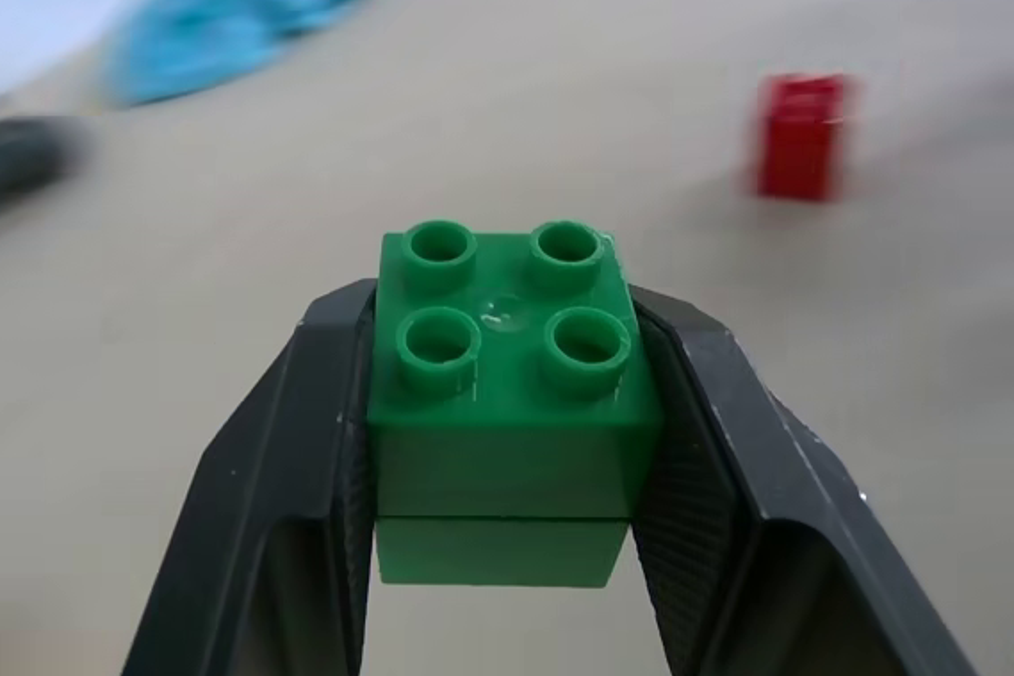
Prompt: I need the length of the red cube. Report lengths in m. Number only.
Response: 0.05

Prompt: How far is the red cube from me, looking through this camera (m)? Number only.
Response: 0.27

